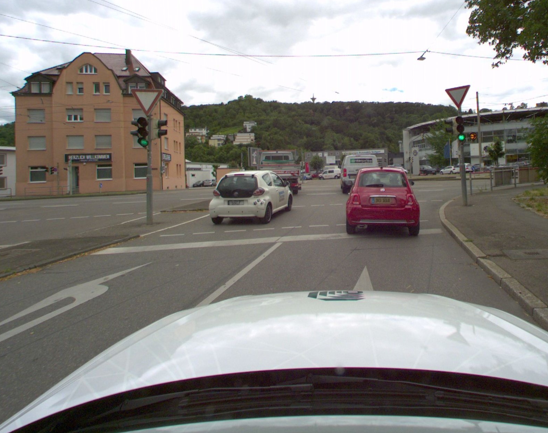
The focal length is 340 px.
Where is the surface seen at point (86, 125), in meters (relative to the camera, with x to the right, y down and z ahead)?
(-21.67, -10.90, 43.11)

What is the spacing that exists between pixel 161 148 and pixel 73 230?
3717cm

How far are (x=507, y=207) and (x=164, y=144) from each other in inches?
1719

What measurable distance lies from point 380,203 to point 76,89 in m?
46.4

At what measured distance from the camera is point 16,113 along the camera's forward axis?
141 ft

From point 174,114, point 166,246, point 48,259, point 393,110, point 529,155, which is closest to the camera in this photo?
point 48,259

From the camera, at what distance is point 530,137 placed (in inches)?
342

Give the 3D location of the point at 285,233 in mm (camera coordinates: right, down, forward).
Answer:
(334, 366, 7949)

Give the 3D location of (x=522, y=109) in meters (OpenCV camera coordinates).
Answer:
(52.93, -21.89, 61.45)

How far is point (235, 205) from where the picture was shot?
9061 mm

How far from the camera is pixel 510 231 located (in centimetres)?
608

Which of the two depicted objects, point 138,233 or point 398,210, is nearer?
point 398,210

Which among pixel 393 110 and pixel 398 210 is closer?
pixel 398 210

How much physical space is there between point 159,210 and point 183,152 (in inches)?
1810

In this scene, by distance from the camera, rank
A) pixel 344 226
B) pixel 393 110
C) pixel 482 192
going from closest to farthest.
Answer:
pixel 344 226, pixel 482 192, pixel 393 110

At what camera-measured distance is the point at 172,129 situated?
5104 cm

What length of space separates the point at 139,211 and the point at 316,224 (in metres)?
7.49

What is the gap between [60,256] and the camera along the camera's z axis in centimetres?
681

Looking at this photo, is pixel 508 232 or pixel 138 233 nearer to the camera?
pixel 508 232

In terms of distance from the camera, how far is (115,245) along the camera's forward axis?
779cm

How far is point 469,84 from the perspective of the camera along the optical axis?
9.57 m

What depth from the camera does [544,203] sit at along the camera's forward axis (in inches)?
339

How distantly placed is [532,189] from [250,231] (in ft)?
40.5
